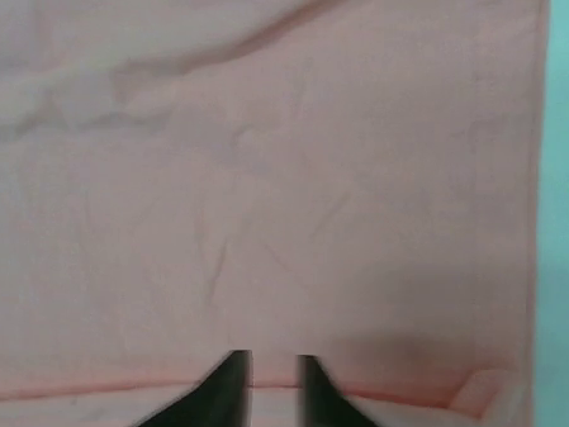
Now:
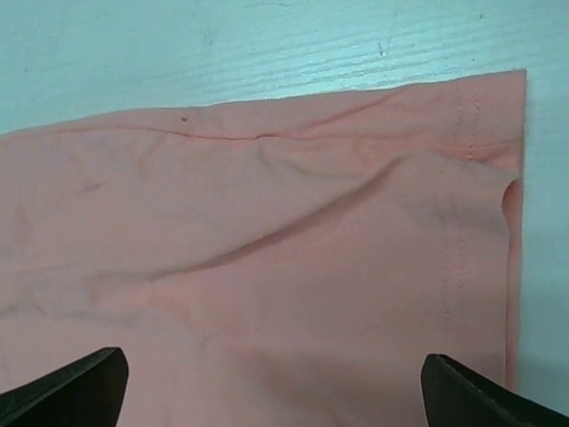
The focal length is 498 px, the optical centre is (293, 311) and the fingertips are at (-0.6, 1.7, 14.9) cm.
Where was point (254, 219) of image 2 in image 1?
out of view
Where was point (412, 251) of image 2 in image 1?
[442, 25]
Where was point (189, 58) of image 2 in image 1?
out of view
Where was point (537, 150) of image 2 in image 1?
out of view
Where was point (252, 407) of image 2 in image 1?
[285, 202]
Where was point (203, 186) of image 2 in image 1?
out of view
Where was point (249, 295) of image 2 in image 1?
[281, 83]
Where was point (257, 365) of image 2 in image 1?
[290, 157]
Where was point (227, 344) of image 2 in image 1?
[259, 137]
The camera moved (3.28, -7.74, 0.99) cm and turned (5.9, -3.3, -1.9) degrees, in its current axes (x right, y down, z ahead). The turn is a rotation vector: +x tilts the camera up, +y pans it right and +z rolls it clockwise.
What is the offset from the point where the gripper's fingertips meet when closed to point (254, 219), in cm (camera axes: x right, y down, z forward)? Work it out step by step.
In image 1: out of view, so can't triangulate
Depth ~ 23.1 cm
Right of the camera = (x - centre x) * depth / focal length = (254 - 293) * 23.1 / 498 = -1.8 cm
Down from the camera = (y - centre y) * depth / focal length = (219 - 311) * 23.1 / 498 = -4.3 cm
Offset = (right, down, depth) - fingertips = (-1.8, -4.3, 23.1) - (-0.6, 1.7, 14.9) = (-1.2, -6.0, 8.2) cm
Between the fingers? no
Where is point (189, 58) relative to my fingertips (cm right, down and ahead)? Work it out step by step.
In image 1: out of view, so can't triangulate
Depth ~ 22.6 cm
Right of the camera = (x - centre x) * depth / focal length = (189 - 293) * 22.6 / 498 = -4.7 cm
Down from the camera = (y - centre y) * depth / focal length = (58 - 311) * 22.6 / 498 = -11.5 cm
Offset = (right, down, depth) - fingertips = (-4.7, -11.5, 22.6) - (-0.6, 1.7, 14.9) = (-4.1, -13.2, 7.7) cm
Between the fingers? no
